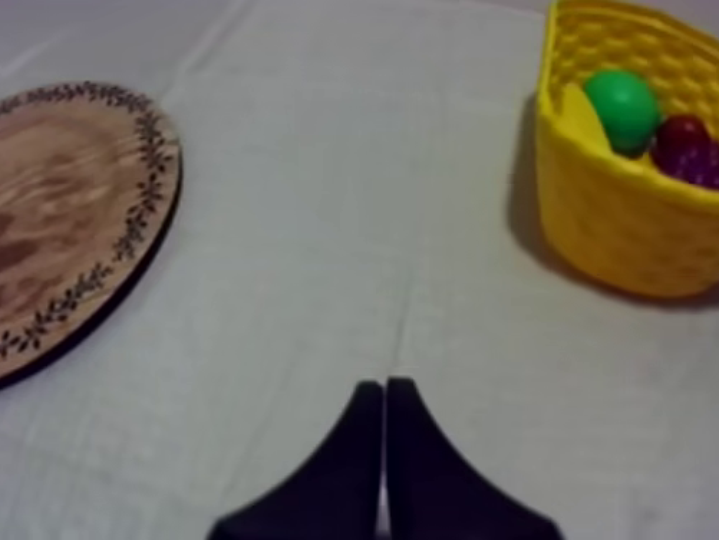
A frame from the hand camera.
1. What's the depth of the yellow basket at 655,230 in this frame?
~10.2 in
2. depth from camera for pixel 554,335
~11.7 in
3. If I'm looking through this camera, how far away is pixel 326,198?
~14.2 in
4. Distance of pixel 441,53 from camera < 30 in? Reply YES or NO.
YES
5. I want to know how far pixel 514,448 is from the camera.
~10.2 in
6. Distance of pixel 399,207 from the lens?
~14.0 in
7. Pixel 604,211 or pixel 134,269, which one's closer?
pixel 604,211
8. Now find how far pixel 399,207 is from the yellow basket at 655,230.
~6.3 in
